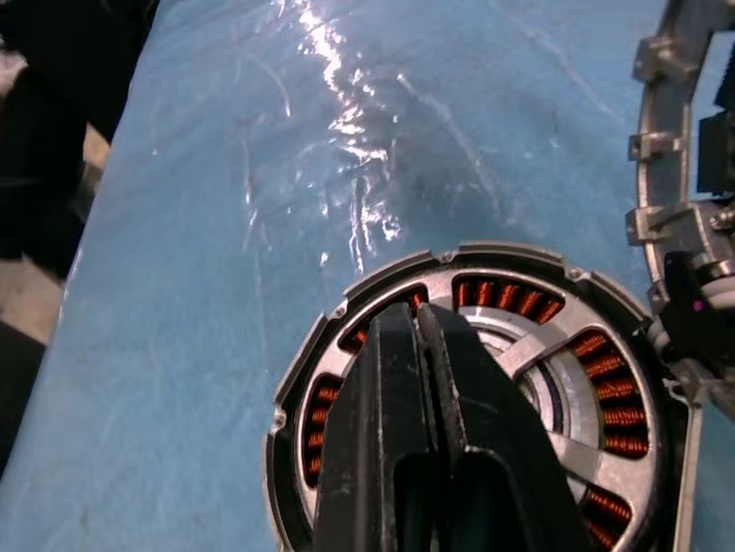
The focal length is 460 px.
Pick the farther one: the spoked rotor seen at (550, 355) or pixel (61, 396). pixel (61, 396)
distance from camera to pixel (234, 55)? 39.1 centimetres
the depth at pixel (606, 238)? 15.2 centimetres
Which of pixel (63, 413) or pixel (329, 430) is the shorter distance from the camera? pixel (329, 430)
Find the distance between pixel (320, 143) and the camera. 25.4 centimetres
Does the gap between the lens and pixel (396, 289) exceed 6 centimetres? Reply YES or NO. YES
